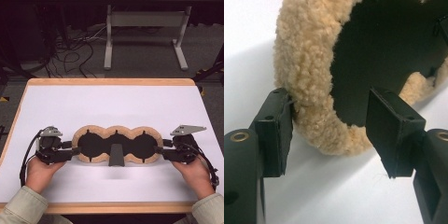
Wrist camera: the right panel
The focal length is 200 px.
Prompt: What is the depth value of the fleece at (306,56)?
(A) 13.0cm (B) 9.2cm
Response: (B) 9.2cm

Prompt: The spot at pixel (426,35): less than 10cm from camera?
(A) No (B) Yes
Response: (A) No

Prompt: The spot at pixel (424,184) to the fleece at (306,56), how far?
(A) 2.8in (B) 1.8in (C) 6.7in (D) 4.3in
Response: (A) 2.8in

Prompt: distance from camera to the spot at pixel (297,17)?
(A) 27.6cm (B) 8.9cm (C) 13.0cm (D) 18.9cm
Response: (B) 8.9cm

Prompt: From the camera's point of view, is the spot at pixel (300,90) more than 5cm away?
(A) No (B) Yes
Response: (B) Yes

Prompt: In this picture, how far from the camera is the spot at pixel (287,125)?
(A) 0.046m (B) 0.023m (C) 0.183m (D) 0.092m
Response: (D) 0.092m

